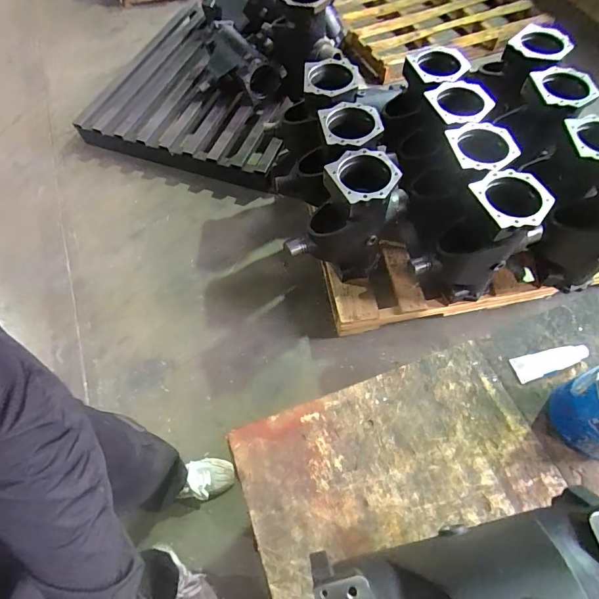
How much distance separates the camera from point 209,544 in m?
1.125

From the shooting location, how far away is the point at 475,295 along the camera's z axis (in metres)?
1.252

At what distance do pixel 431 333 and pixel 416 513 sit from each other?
0.767m

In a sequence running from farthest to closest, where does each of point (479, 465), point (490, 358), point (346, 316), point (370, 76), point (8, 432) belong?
point (370, 76) → point (346, 316) → point (490, 358) → point (479, 465) → point (8, 432)

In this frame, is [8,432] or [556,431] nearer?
[8,432]

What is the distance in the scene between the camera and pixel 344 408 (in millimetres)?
793

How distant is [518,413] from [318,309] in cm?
77.4

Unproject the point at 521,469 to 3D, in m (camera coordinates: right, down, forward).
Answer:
(0.421, 0.322, 0.723)

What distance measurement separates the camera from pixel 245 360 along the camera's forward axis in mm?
1395

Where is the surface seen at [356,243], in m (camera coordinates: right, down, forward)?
(0.177, -0.175, 1.186)

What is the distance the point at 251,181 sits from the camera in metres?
1.698

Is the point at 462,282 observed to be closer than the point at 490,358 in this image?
No

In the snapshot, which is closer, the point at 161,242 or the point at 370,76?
the point at 161,242

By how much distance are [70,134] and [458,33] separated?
196.8 centimetres

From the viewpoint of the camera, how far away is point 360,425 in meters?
0.778

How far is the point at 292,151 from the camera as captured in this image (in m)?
1.587

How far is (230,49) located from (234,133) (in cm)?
44.6

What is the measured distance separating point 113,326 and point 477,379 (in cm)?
126.7

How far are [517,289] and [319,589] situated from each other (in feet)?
3.882

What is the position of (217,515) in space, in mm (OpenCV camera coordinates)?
(-249, 653, 1154)

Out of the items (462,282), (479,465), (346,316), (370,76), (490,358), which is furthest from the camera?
(370,76)

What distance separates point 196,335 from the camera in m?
1.441

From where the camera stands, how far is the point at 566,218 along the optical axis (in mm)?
1090
